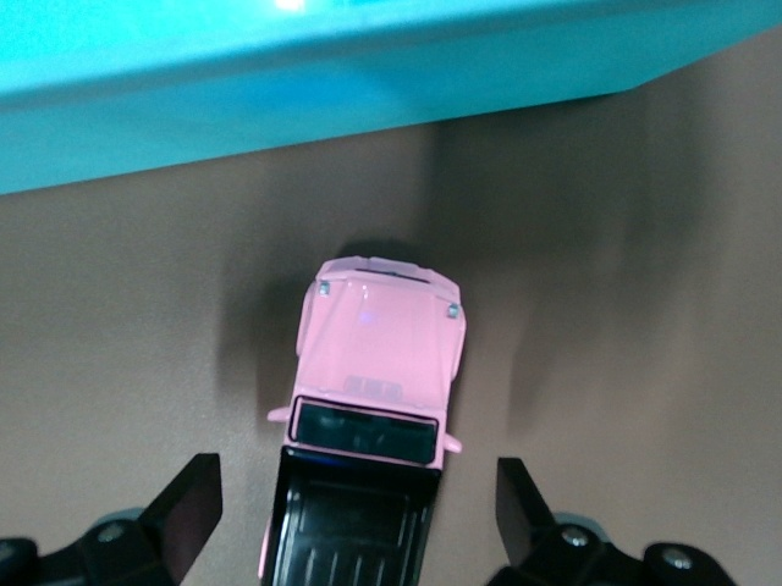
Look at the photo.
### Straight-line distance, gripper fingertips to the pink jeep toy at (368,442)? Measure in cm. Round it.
4 cm from the fingertips.

